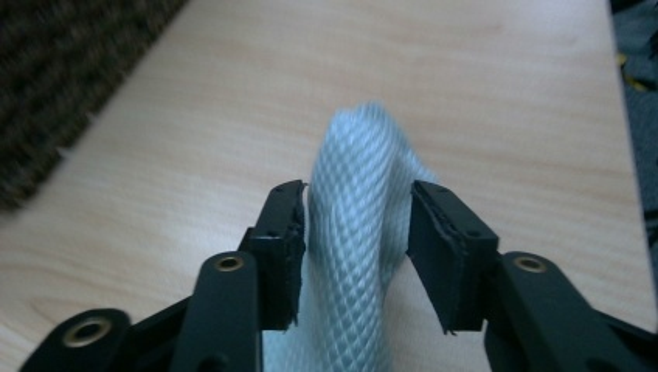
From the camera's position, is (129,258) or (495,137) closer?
(129,258)

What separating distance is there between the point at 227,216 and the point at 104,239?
54 millimetres

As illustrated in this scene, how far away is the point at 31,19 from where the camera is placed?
0.486 ft

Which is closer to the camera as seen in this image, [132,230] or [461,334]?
[461,334]

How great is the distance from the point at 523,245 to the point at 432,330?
0.176 ft

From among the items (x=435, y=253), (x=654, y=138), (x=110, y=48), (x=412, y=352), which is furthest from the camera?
(x=654, y=138)

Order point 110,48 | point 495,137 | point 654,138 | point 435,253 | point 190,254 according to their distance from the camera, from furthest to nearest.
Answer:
point 654,138
point 110,48
point 495,137
point 190,254
point 435,253

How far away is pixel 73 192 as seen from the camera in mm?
160

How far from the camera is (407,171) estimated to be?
122 mm

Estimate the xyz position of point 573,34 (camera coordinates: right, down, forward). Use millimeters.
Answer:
(149, -92, 203)

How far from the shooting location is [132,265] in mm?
141

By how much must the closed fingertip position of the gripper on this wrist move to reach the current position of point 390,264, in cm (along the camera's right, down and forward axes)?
(1.3, 2.2, 0.8)

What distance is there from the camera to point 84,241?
148 millimetres

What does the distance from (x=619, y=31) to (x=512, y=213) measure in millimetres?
1479

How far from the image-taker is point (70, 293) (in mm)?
137

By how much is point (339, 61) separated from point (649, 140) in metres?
1.20

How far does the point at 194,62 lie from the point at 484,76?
0.17m

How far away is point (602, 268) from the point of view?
0.13 meters

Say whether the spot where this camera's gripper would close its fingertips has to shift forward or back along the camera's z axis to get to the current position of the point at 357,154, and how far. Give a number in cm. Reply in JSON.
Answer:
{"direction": "back", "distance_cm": 2.1}

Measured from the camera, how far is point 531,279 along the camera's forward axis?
6.2cm

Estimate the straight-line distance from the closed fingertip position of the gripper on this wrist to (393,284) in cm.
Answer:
4.1

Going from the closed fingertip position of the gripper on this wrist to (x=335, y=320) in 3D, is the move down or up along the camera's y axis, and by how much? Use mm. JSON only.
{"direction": "down", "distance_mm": 26}

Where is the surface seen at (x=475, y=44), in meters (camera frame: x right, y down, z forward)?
(0.089, -0.085, 0.202)

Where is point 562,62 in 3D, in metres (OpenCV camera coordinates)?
(0.134, -0.071, 0.192)

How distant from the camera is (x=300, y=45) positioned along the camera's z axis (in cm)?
20.7

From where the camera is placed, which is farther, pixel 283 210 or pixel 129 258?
pixel 129 258

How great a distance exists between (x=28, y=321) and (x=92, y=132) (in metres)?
0.09
